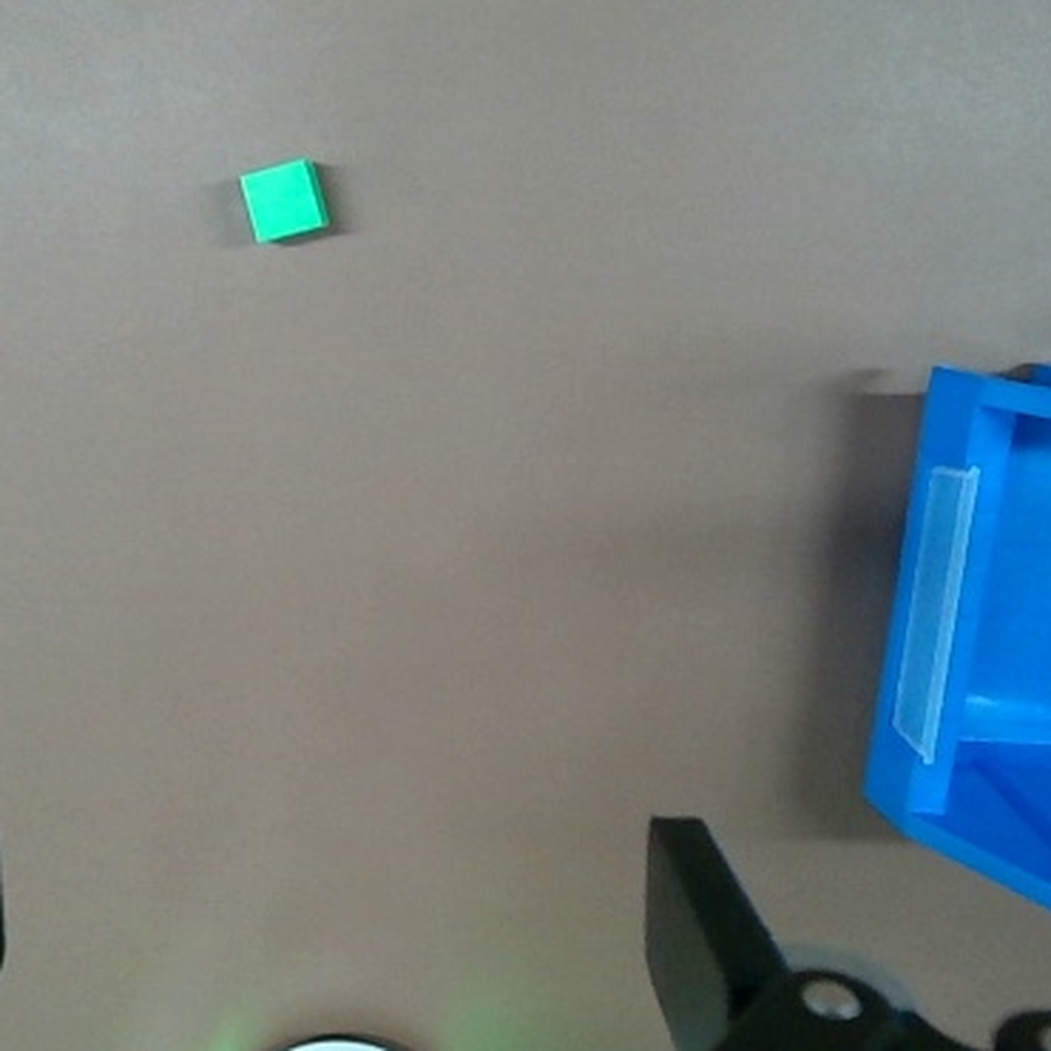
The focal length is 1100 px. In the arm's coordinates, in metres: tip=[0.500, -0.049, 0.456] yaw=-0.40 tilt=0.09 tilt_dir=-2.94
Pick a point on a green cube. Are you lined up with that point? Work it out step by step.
Green cube: at (282, 194)
Where the gripper would land: (439, 472)
Gap right in the image ≈ -0.075 m
Gap up in the image ≈ 0.147 m
Image right, in the arm's axes = (cos(yaw), sin(yaw)) = (cos(-0.40), sin(-0.40)) = (0.921, -0.389)
Image up, in the arm's axes = (-sin(yaw), cos(yaw)) = (0.389, 0.921)
Move = gap right × image right + gap up × image up = -0.075 × (0.921, -0.389) + 0.147 × (0.389, 0.921) = (-0.012, 0.165) m
New position = tip + move = (0.500, -0.049) + (-0.012, 0.165) = (0.488, 0.116) m
Length of the move = √((-0.012)² + 0.165²) = 0.165 m
Lined up (within 0.02 m)? 0.165 ≥ 0.02, so no
